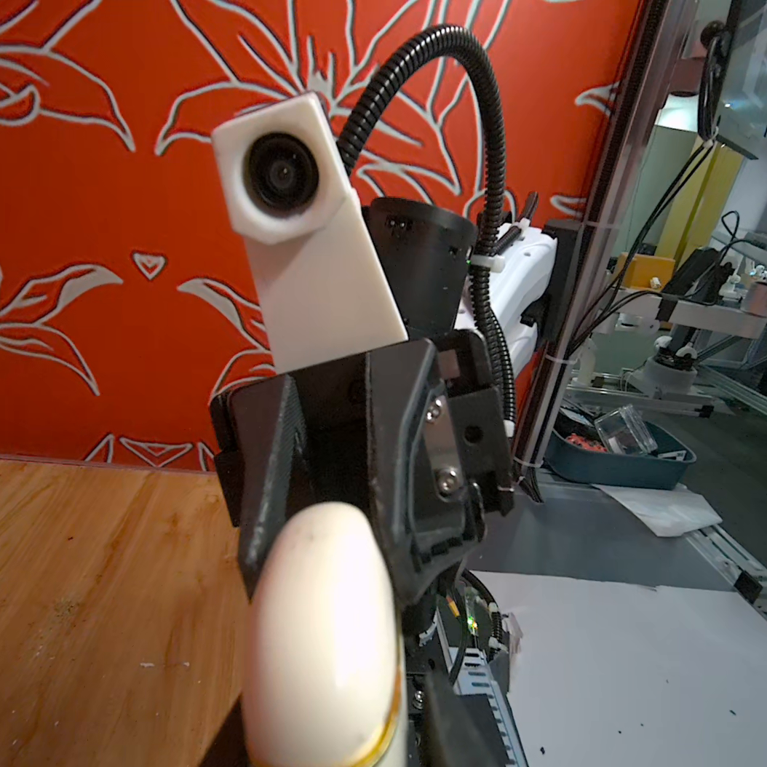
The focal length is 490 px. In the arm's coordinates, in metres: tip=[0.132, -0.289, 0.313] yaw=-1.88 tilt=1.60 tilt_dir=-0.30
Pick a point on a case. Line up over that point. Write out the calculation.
Case: pixel (324, 644)
Spot straight below the gripper: (340, 699)
Offset right in the image ≈ -0.004 m
Offset up in the image ≈ -0.013 m (as if seen from straight overhead; perspective puts the point's pixel above the landing spot)
Image right, in the arm's axes = (cos(yaw), sin(yaw)) = (cos(-1.88), sin(-1.88)) = (-0.304, -0.953)
Image up, in the arm's axes = (-sin(yaw), cos(yaw)) = (0.953, -0.304)
Move = offset right · image right + offset up · image up = -0.004 · (-0.304, -0.953) + (-0.013) · (0.953, -0.304) = (-0.011, 0.008) m
Goal = tip + move = (0.132, -0.289) + (-0.011, 0.008) = (0.121, -0.281) m
Length of the move = √((-0.011)² + 0.008²) = 0.014 m
Already lined up (within 0.02 m)? 0.014 < 0.02, so yes
